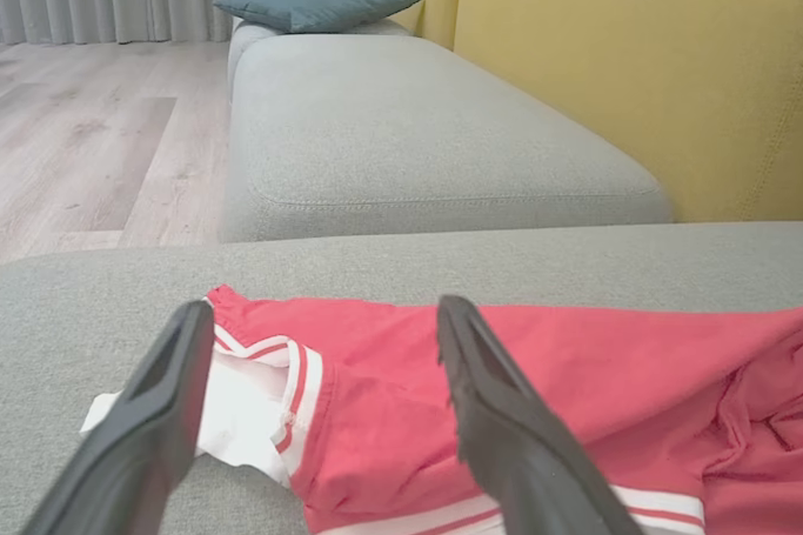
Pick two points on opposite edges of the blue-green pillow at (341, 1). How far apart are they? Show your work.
True size ≈ 63.7 cm
Edge pixels: (215, 1), (417, 1)
Apparent size = 417 − 215 = 202 px
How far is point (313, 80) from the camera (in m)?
1.038
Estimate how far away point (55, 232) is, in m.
1.308
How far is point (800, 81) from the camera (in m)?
0.608
